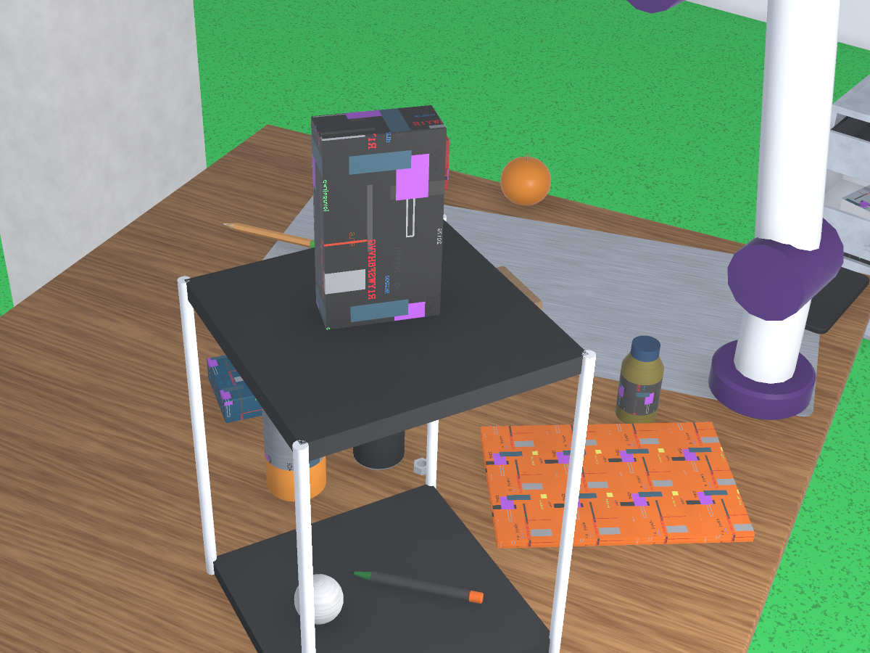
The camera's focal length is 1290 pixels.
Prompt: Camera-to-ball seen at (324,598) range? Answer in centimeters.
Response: About 110 centimetres.

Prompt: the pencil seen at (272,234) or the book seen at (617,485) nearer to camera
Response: The book.

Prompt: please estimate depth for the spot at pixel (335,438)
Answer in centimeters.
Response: About 86 centimetres.

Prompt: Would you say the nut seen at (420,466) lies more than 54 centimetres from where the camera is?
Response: Yes.

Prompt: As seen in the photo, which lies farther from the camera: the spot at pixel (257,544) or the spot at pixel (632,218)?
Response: The spot at pixel (632,218).

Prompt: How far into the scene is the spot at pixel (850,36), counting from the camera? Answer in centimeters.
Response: About 464 centimetres.

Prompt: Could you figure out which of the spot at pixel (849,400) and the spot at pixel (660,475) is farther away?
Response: The spot at pixel (849,400).

